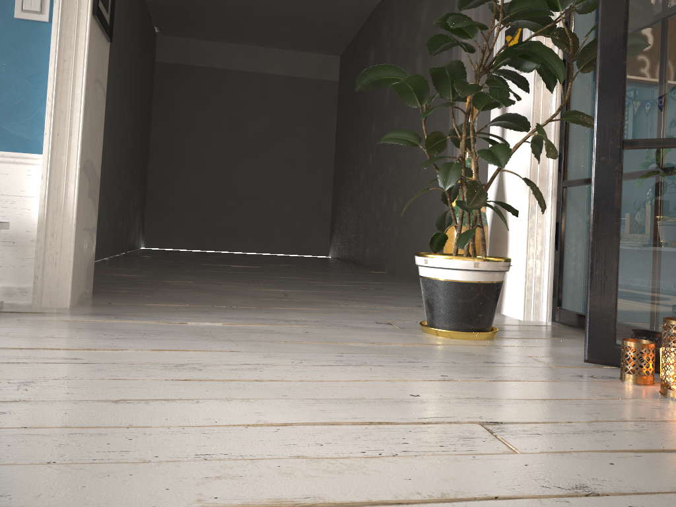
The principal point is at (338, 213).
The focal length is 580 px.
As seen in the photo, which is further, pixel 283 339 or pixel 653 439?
pixel 283 339

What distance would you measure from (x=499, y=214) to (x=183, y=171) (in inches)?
265

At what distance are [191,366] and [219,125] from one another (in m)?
7.21

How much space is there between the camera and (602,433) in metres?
1.11

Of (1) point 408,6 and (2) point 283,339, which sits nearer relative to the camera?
(2) point 283,339

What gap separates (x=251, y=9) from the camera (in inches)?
278

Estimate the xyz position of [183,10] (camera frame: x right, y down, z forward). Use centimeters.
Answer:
(-191, -251, 724)

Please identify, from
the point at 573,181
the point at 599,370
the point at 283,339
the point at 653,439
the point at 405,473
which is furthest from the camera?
the point at 573,181

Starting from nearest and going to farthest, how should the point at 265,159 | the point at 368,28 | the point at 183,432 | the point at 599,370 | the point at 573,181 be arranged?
1. the point at 183,432
2. the point at 599,370
3. the point at 573,181
4. the point at 368,28
5. the point at 265,159

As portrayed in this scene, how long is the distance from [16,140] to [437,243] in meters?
1.71

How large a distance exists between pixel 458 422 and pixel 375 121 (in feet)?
18.2

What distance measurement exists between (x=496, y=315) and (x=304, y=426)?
1952mm

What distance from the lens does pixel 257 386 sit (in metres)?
1.31

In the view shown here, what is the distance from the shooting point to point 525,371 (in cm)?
160

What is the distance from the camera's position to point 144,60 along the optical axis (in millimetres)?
7106

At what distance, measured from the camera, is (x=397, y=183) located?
553 cm

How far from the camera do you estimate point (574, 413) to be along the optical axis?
1231mm

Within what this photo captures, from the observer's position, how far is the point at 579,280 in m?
2.53

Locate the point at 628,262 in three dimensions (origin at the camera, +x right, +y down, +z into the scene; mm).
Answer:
(841, 141, 1690)

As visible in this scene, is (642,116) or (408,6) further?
(408,6)

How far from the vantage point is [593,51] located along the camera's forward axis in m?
2.03

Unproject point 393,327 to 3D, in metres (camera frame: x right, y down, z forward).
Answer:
(0.21, 0.44, 2.28)

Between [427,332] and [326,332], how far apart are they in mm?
383
